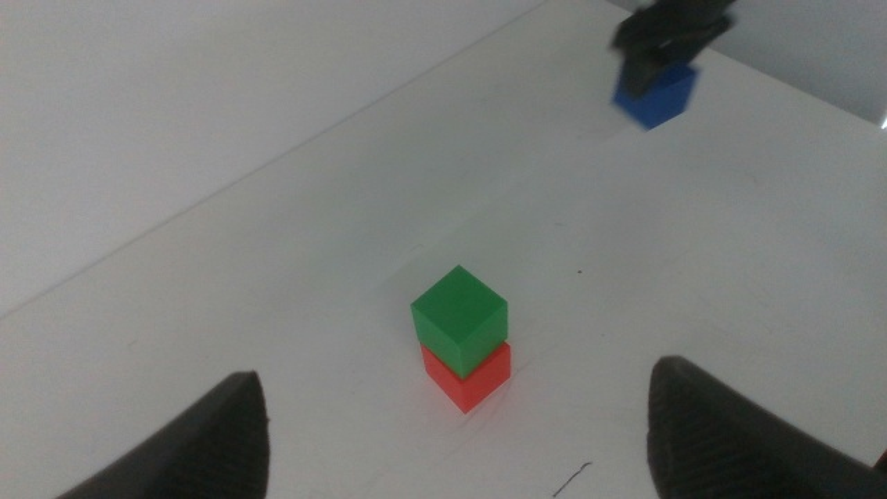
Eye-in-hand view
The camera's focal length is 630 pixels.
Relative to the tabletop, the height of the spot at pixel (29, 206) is 4.3 inches.
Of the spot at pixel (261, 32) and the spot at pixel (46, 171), the spot at pixel (46, 171) is lower.
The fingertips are 14.4 inches off the tabletop.
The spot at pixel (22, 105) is 7.6 inches above the tabletop.
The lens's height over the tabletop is 18.7 inches.
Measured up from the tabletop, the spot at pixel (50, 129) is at 6.5 inches.
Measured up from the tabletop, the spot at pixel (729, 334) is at 0.0 inches.
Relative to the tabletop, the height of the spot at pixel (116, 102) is 6.3 inches.
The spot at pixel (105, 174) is 4.0 inches above the tabletop.
